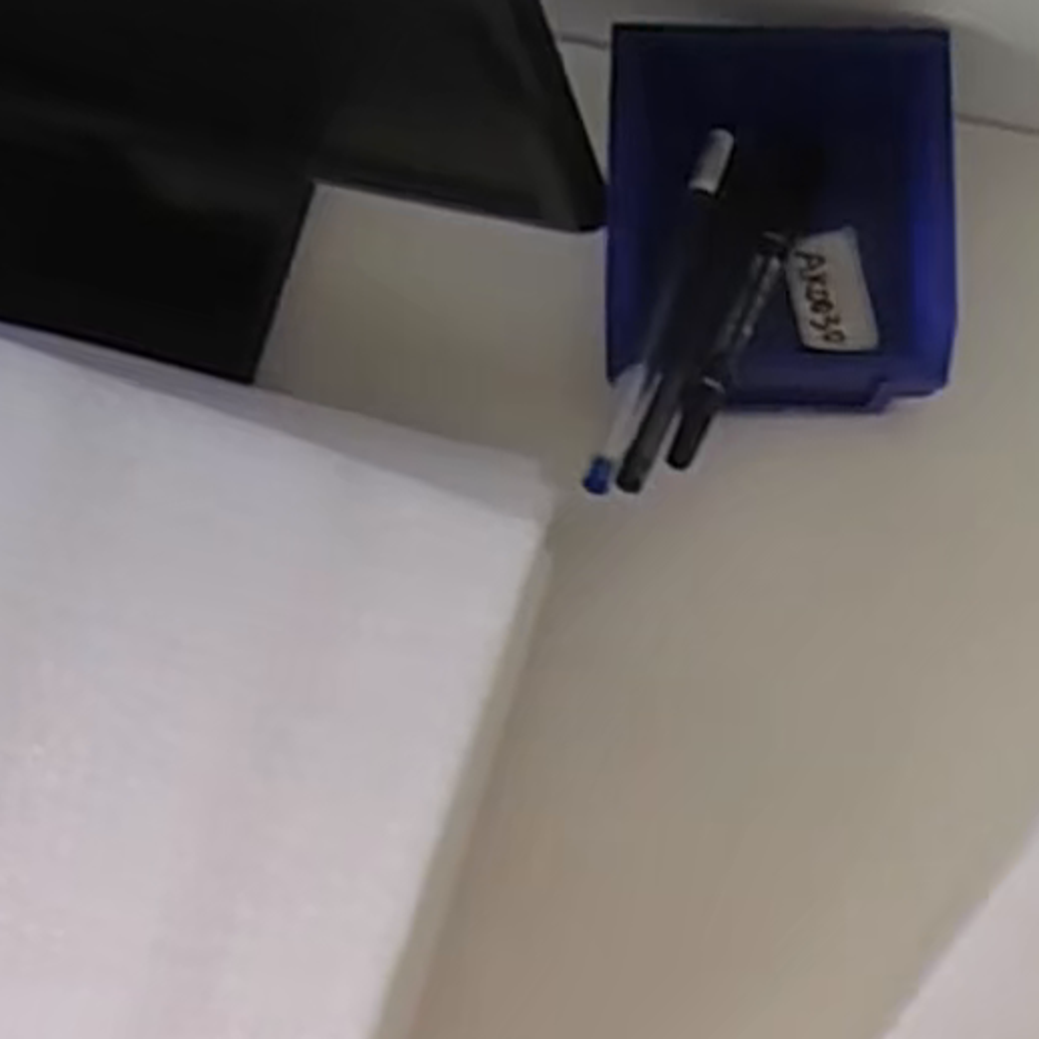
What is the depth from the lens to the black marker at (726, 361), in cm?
40.6
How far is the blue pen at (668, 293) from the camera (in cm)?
41.5
